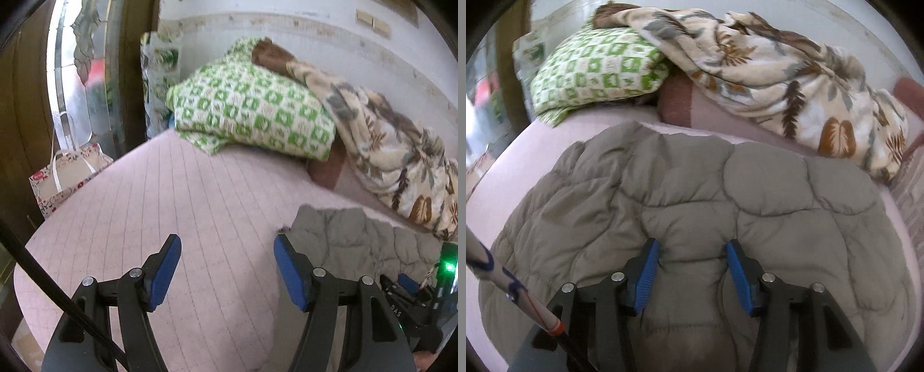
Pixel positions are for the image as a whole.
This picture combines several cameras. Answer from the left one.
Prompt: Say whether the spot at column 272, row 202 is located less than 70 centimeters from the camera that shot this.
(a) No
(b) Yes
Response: (b) Yes

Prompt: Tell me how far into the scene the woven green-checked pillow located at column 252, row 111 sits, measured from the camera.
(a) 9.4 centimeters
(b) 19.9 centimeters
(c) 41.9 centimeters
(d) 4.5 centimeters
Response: (c) 41.9 centimeters

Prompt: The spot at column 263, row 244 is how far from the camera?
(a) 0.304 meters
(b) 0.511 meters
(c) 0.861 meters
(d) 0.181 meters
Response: (a) 0.304 meters

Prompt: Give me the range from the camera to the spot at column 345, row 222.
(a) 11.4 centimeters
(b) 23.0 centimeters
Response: (b) 23.0 centimeters

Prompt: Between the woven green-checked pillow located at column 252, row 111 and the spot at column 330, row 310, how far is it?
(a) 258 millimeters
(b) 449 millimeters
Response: (b) 449 millimeters

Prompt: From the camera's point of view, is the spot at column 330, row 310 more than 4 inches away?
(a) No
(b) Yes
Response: (a) No

